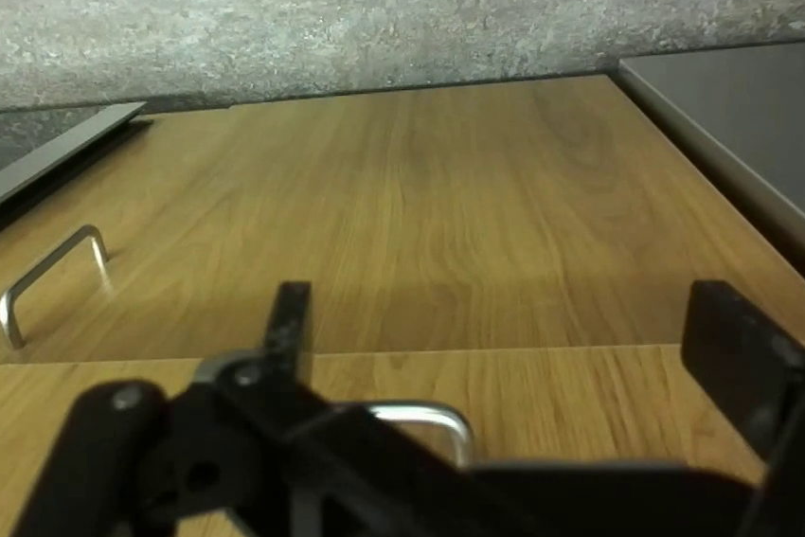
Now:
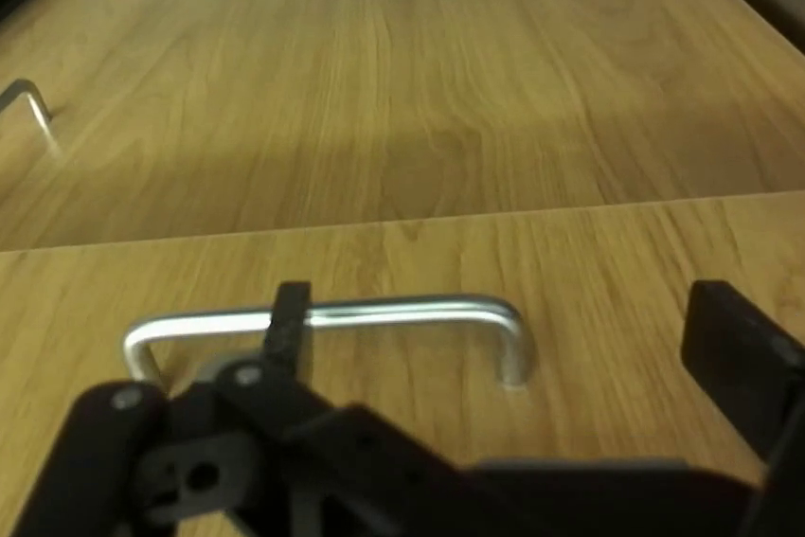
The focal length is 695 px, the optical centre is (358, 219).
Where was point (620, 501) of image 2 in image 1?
on the gripper
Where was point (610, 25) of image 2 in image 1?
[595, 201]
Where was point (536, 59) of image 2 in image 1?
[527, 227]
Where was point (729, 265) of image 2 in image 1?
[659, 400]
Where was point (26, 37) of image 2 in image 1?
[94, 192]
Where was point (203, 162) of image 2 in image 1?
[231, 301]
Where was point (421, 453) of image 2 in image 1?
on the gripper
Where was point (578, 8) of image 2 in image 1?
[568, 187]
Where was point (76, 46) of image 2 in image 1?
[135, 201]
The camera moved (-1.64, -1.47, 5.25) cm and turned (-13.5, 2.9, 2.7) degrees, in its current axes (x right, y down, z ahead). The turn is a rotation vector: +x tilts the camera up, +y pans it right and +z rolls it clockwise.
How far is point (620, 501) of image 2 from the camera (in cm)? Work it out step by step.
In image 1: it moves with the camera, so can't triangulate
Depth by eye ≈ 8.9 cm
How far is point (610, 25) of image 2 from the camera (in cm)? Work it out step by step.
In image 1: (595, 201)
Lens distortion: small
Corrected for the turn = (595, 201) rotated by (13.5, -2.9, -2.7) degrees = (559, 24)
Parallax in x = 559 - 610 = -51 px
Pixels from centre = 559 - 358 = 201 px
Depth = (focal length × move right - pixels from centre × move ahead) / parallax = (695 × (-1.64) - 201 × 5.25) / (-51) = (-1139.8 - 1055.25) / (-51) = -2195.05 / (-51) = 43.0 cm
